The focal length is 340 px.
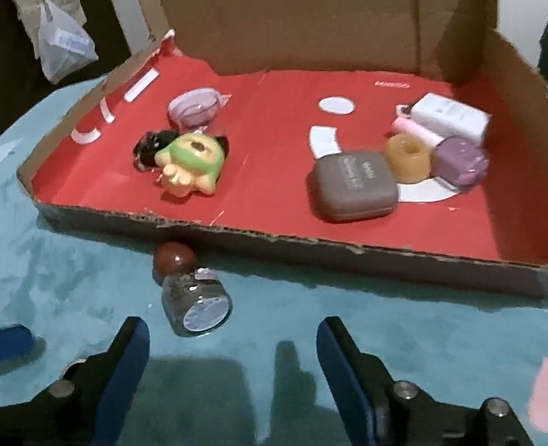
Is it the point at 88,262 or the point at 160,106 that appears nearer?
the point at 88,262

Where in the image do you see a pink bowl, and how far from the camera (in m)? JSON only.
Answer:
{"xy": [197, 106], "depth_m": 0.292}

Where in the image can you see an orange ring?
(407, 156)

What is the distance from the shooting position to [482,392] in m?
0.125

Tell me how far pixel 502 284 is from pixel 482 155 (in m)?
0.102

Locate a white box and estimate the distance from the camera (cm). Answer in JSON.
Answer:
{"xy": [449, 115], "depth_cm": 22.6}

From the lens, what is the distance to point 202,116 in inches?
11.69

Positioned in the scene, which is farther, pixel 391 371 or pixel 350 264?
pixel 350 264

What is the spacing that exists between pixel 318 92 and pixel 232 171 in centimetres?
13.9

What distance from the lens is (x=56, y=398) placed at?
0.201 ft

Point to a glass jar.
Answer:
(197, 304)

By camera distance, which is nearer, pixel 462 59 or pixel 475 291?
pixel 475 291

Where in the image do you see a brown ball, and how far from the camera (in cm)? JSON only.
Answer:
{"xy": [176, 259], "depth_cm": 17.6}

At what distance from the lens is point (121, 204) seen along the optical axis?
0.243m

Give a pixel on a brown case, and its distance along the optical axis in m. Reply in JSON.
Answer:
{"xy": [352, 184], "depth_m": 0.197}

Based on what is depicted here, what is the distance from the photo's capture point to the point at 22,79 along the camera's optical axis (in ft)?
2.889

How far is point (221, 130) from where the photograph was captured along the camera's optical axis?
0.963 ft

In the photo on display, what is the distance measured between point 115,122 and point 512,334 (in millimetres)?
351

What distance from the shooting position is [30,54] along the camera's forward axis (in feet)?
2.913

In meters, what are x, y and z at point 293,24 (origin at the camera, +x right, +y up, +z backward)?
(0.027, 0.212, -0.320)

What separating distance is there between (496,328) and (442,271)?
0.167 feet

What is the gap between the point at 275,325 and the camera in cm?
16.7

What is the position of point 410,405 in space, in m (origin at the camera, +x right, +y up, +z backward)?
(0.035, -0.043, -0.069)
